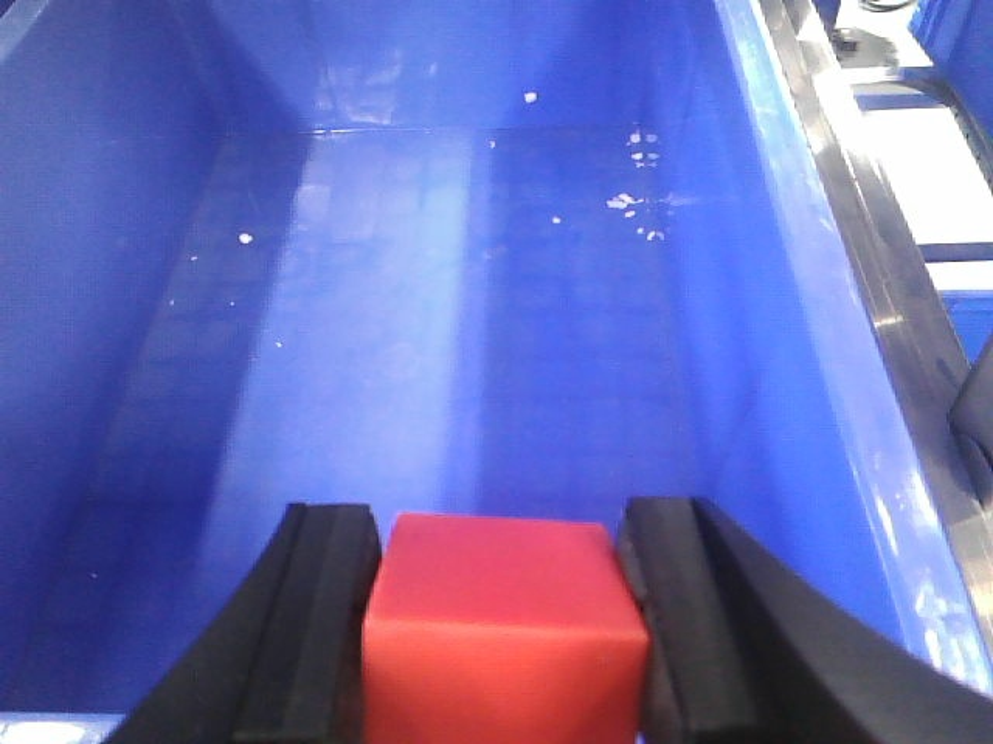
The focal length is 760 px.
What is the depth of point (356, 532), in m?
0.103
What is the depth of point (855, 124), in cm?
49.3
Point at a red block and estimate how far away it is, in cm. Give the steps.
Pixel: (508, 636)
Edges: (365, 629), (644, 629)
Apparent span = 644 − 365 = 279 px
True span ≈ 3.2 cm
Distance = focal length × true span ÷ apparent span = 760 × 3.2 ÷ 279 = 8.7 cm
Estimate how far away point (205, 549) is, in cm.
37.7
